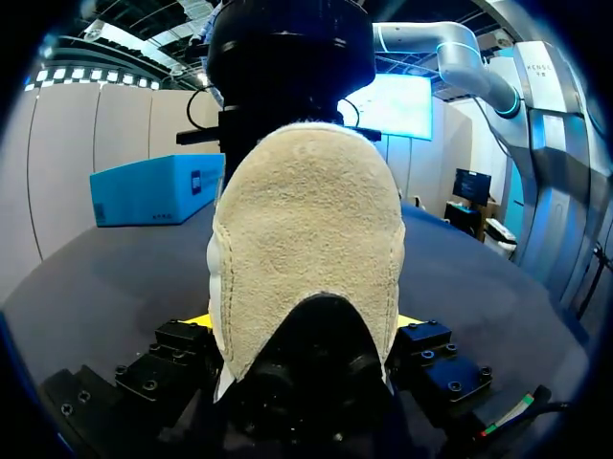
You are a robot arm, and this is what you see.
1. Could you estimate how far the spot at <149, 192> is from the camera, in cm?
31.8 centimeters
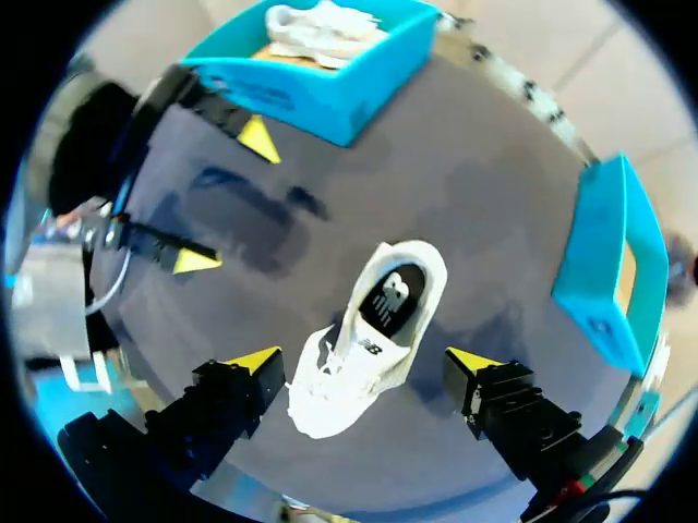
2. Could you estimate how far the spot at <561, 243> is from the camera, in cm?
29.8 centimeters
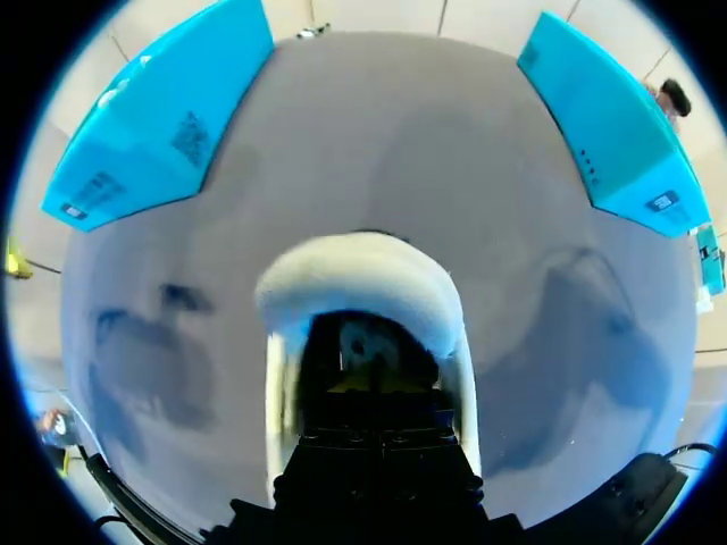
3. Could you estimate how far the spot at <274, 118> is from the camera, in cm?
18.4 centimeters
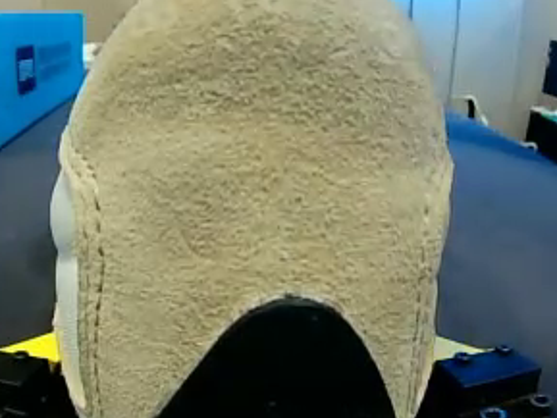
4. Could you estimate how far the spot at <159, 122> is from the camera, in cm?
6.0 centimeters
